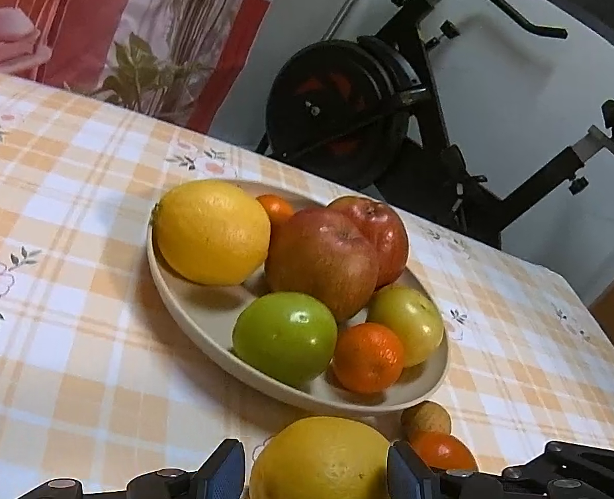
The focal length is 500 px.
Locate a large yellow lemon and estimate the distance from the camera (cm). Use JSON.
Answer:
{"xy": [322, 486], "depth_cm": 13.7}

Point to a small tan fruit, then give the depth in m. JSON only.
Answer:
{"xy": [426, 416], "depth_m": 0.243}

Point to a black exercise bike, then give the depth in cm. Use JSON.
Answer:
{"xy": [392, 105], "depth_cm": 128.3}

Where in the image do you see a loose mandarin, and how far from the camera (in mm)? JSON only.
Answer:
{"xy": [448, 453], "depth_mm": 213}

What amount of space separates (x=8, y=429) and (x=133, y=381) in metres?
0.06

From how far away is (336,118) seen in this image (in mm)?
1405

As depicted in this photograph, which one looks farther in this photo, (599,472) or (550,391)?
(550,391)

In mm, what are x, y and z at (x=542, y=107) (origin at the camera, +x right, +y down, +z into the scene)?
(693, -450, 1328)

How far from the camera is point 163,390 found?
0.21 meters

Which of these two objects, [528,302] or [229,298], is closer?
[229,298]

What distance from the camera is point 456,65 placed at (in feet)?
4.80

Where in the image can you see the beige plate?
(200, 310)

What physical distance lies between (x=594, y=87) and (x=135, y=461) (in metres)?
1.50

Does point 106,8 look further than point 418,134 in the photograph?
No

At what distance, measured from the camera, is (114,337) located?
0.22 metres

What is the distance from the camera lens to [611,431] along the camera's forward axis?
37.2 cm

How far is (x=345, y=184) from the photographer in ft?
4.79

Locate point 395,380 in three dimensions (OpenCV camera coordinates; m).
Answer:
(0.048, 0.069, 0.255)

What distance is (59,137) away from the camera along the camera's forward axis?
1.130 feet

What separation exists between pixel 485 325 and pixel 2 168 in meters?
0.40

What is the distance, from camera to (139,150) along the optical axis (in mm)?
379

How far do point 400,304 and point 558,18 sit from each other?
4.632ft
